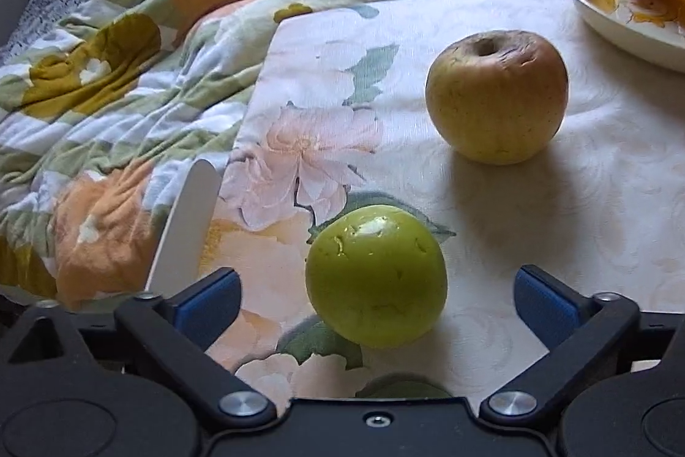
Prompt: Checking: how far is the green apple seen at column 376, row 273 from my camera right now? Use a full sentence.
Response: The green apple seen at column 376, row 273 lies at roughly 15 cm from the camera.

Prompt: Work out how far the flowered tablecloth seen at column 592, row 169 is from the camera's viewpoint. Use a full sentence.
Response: The range from the camera to the flowered tablecloth seen at column 592, row 169 is 22 cm.

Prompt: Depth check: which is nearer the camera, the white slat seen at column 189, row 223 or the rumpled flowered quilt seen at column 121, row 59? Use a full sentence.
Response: Of the white slat seen at column 189, row 223 and the rumpled flowered quilt seen at column 121, row 59, the camera is closer to the white slat.

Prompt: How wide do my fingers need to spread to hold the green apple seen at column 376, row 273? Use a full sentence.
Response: Edge to edge, the green apple seen at column 376, row 273 spans 5 cm.

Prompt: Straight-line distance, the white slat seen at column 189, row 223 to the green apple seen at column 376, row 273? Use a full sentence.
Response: The Euclidean distance from the white slat seen at column 189, row 223 to the green apple seen at column 376, row 273 measures 11 cm.

